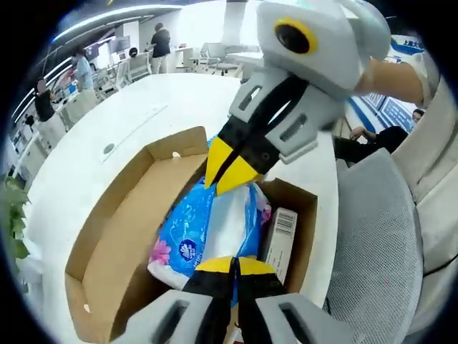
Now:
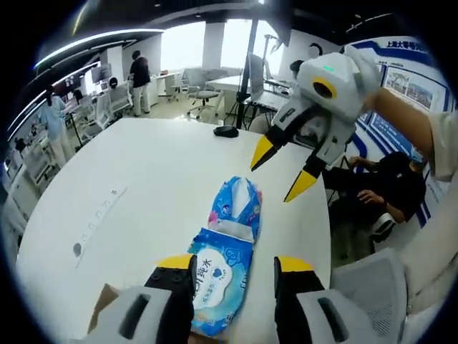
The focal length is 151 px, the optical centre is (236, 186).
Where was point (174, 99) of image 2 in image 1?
[192, 71]
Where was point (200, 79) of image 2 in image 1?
[220, 52]
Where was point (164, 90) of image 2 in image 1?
[182, 62]
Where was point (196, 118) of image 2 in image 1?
hidden
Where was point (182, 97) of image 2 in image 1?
[199, 69]
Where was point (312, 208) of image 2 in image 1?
[318, 133]
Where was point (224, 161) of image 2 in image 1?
hidden
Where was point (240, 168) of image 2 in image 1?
hidden
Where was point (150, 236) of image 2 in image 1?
[190, 128]
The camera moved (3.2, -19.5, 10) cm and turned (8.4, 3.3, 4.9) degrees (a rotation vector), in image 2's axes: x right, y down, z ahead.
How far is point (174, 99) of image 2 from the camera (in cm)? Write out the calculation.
In image 1: (192, 71)
Lens distortion: too large to triangulate
Depth: about 328.8 cm
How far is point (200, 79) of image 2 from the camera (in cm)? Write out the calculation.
In image 1: (220, 52)
Lens distortion: too large to triangulate
Depth: about 226.8 cm
